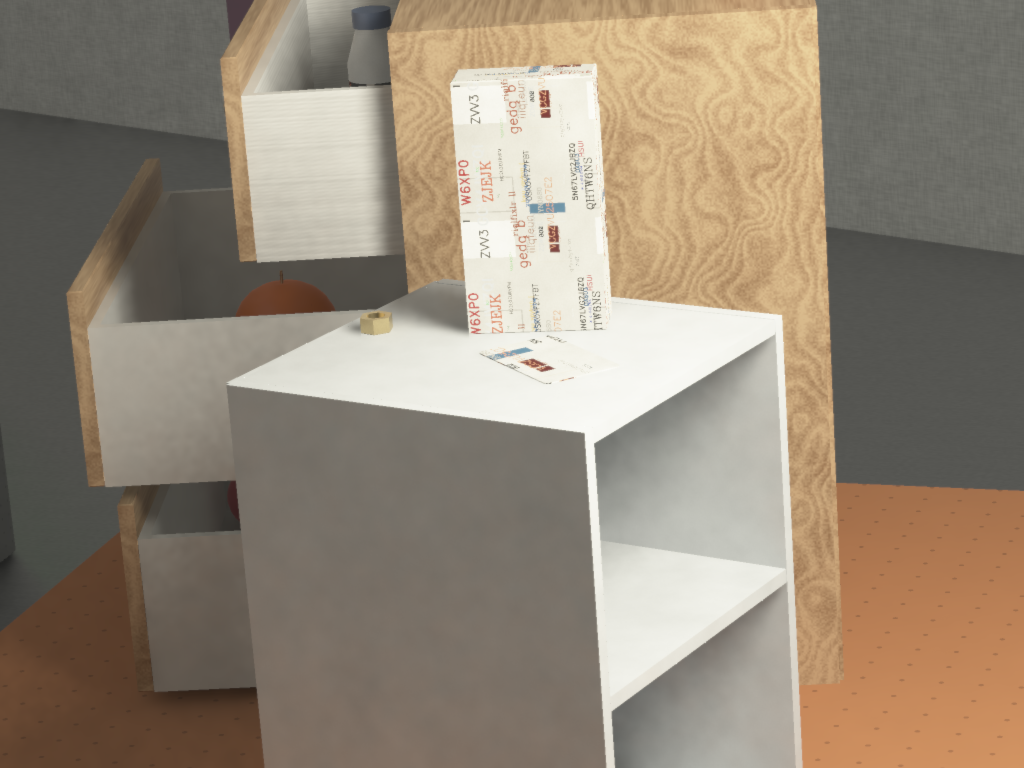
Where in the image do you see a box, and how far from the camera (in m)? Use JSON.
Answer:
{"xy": [532, 198], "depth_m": 2.081}

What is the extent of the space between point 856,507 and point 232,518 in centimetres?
53.1

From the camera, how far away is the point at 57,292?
20.189ft

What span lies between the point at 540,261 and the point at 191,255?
72.4 centimetres

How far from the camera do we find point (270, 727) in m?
2.112

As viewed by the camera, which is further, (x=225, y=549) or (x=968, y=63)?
(x=968, y=63)

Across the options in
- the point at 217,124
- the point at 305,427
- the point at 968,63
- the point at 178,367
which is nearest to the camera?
the point at 305,427

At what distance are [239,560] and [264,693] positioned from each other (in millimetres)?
331

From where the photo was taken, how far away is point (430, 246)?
7.633 ft

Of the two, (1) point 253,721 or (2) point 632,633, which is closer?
(2) point 632,633

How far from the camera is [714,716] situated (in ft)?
7.274

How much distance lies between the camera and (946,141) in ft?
19.649

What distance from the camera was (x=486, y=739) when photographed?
2018 millimetres

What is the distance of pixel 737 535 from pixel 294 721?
0.317 m

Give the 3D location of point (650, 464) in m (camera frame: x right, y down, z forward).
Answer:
(0.092, 0.054, 2.184)

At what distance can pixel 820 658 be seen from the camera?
2412 millimetres

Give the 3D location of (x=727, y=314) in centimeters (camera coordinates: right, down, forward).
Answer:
(13.9, -4.5, 211.6)

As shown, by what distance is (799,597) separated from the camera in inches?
94.40
